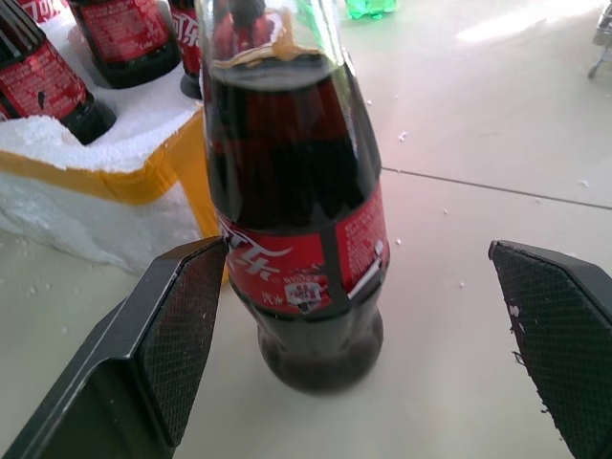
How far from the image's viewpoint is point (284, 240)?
3.74 inches

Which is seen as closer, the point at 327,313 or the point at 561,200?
the point at 327,313

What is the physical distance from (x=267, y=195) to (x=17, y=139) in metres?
0.14

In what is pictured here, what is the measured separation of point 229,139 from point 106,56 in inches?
7.86

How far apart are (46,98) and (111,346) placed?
195mm

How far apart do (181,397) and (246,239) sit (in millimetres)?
39

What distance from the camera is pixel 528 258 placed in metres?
0.08

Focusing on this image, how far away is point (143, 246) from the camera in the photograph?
17.7 centimetres

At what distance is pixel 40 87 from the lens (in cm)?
19.3

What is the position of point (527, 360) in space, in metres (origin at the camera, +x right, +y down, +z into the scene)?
(0.050, 0.029, 0.083)

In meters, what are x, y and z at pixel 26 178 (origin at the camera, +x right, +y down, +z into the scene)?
(-0.125, -0.022, 0.167)

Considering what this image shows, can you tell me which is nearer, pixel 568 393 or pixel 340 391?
pixel 568 393

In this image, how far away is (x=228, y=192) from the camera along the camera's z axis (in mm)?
89

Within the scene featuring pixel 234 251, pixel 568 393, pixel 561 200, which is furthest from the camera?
pixel 561 200

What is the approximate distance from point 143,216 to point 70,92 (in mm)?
111

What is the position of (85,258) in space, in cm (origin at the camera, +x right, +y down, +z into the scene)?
(-14.0, 2.0, 23.8)

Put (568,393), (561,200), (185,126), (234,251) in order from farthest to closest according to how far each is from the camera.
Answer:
(561,200) → (185,126) → (234,251) → (568,393)

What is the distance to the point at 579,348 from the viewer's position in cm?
6.6

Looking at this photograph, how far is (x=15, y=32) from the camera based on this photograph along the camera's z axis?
0.18 m

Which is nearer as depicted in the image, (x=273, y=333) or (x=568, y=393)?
(x=568, y=393)

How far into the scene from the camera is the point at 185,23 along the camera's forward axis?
0.638 feet

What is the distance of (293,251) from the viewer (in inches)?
3.85
